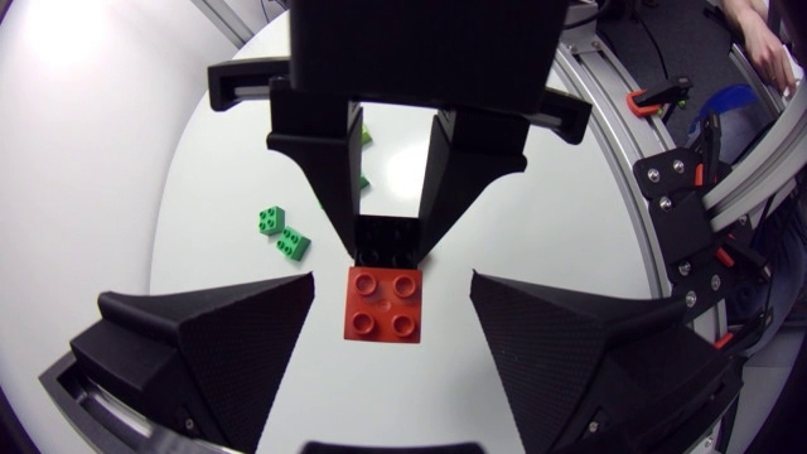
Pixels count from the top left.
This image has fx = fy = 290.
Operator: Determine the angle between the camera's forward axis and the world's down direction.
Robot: 25 deg
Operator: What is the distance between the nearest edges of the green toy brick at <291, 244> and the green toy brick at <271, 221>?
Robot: 0.019 meters
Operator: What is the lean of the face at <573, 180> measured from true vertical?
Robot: 90 deg
